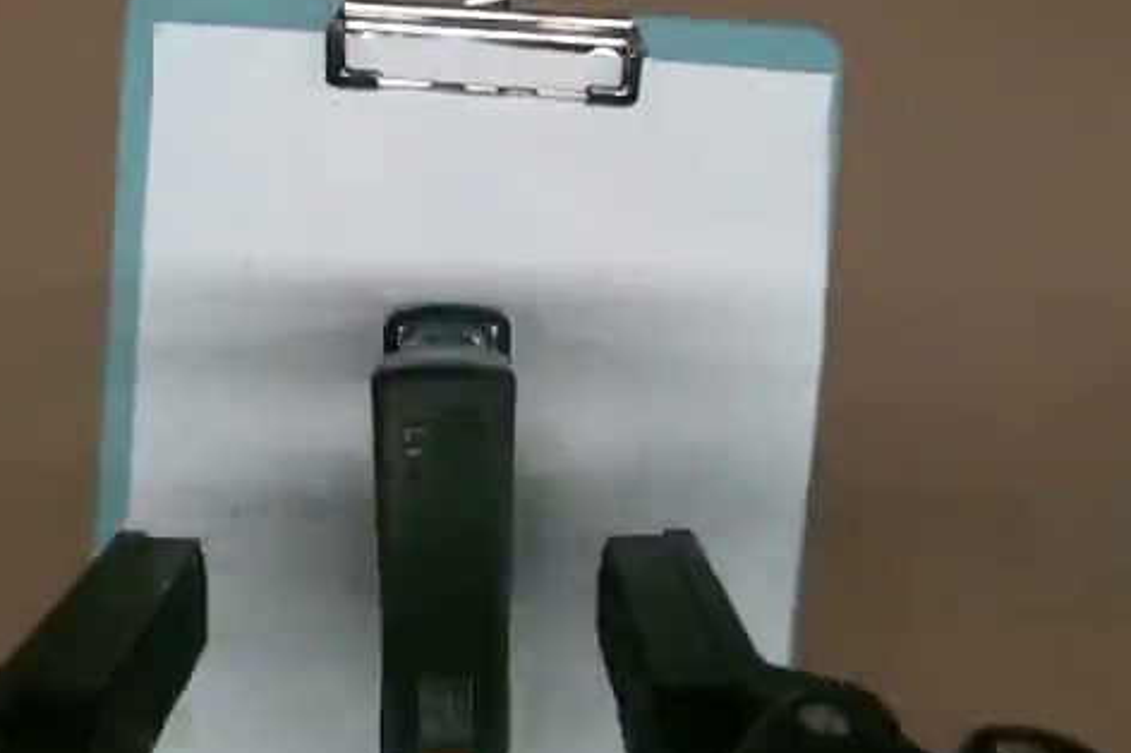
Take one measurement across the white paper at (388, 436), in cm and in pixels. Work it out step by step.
Real size ≈ 21.0 cm
Endpoints: (135, 423), (808, 460)
Size in the image = √((808 − 135)² + (460 − 423)²) = 674 px
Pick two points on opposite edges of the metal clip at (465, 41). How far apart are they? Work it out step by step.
Real size ≈ 9.6 cm
Endpoints: (326, 32), (644, 53)
Size in the image = √((644 − 326)² + (53 − 32)²) = 319 px
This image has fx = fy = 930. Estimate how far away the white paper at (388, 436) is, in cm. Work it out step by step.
Distance = focal length × real size ÷ size in the image = 930 × 21.0 ÷ 674 = 29.0 cm
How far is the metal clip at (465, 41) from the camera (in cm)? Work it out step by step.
Distance = focal length × real size ÷ size in the image = 930 × 9.6 ÷ 319 = 28.0 cm
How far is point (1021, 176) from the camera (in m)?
0.293
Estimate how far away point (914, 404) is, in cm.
29.4
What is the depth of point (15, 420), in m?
0.286
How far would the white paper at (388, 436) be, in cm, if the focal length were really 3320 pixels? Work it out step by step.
Distance = focal length × real size ÷ size in the image = 3320 × 21.0 ÷ 674 = 103.4 cm
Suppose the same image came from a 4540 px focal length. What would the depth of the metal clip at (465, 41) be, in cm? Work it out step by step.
Distance = focal length × real size ÷ size in the image = 4540 × 9.6 ÷ 319 = 136.6 cm
